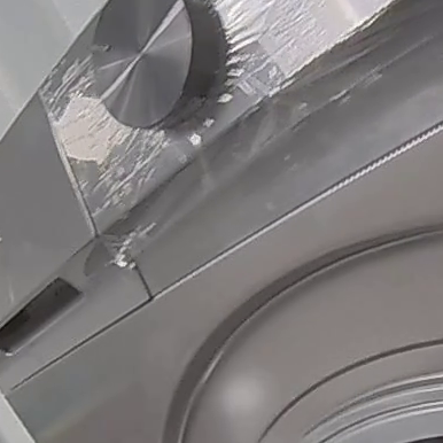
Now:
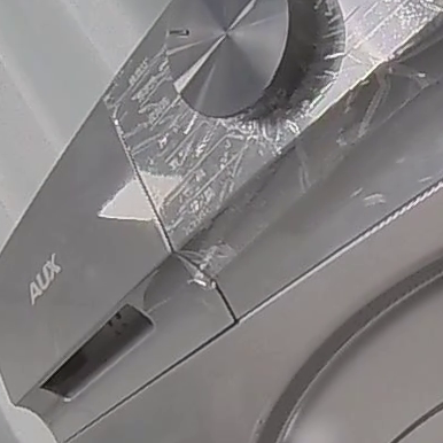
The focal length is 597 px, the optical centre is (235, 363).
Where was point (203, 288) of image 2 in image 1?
[123, 268]
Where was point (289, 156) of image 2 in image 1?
[194, 164]
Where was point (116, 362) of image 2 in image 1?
[51, 324]
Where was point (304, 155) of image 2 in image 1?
[207, 164]
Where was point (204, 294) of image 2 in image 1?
[125, 273]
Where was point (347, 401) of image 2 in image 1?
[248, 370]
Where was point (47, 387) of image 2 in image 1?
out of view
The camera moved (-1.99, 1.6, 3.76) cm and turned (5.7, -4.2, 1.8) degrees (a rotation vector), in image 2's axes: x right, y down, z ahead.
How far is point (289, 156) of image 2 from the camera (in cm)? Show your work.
Match in image 1: (194, 164)
Lens distortion: too large to triangulate
Depth ≈ 20.4 cm
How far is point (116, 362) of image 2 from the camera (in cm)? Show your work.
Match in image 1: (51, 324)
Lens distortion: too large to triangulate
Depth ≈ 32.3 cm
